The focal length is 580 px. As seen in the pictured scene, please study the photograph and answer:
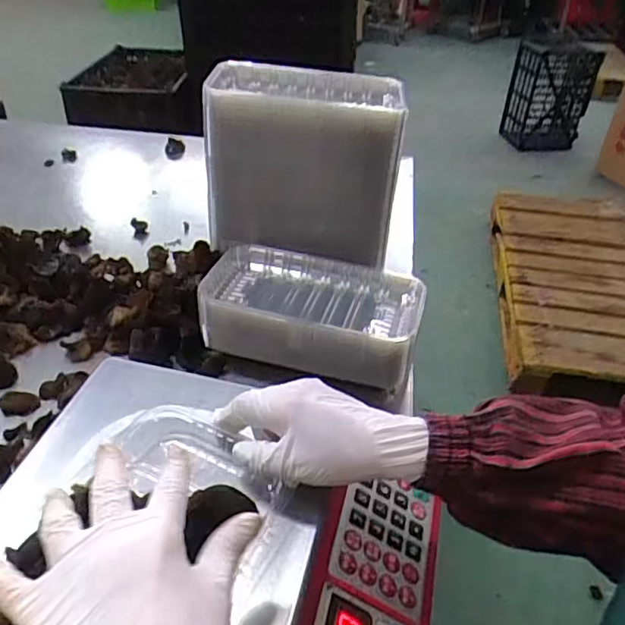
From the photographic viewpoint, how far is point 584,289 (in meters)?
2.083

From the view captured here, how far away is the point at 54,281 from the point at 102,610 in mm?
584

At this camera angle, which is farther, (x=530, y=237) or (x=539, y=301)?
(x=530, y=237)

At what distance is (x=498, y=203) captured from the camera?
2.600 metres

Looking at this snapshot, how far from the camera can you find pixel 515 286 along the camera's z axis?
203.5 cm

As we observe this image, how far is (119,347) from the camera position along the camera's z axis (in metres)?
0.671

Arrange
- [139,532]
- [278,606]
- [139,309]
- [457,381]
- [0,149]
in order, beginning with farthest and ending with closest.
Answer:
[457,381], [0,149], [139,309], [278,606], [139,532]

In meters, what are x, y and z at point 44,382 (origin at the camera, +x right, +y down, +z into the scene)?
(-0.288, 0.075, 0.619)

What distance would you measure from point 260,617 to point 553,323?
1761 millimetres

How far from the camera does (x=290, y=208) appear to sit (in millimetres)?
743

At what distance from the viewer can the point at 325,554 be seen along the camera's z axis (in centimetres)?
38.0

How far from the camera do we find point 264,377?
0.672 metres

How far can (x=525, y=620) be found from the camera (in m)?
1.179

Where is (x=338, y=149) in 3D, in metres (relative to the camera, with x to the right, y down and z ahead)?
(0.031, -0.193, 0.678)

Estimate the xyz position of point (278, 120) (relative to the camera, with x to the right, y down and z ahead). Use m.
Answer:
(-0.035, -0.202, 0.605)

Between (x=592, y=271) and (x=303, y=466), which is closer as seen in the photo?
(x=303, y=466)

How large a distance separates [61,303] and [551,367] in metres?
1.446

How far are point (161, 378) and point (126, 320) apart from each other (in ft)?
0.715

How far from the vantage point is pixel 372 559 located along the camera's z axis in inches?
16.25

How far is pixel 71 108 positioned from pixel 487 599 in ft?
7.416

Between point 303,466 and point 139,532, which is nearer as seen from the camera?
point 139,532

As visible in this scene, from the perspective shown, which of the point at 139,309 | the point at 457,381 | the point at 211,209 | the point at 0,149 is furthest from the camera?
the point at 457,381

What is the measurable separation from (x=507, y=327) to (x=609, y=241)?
76.4 cm
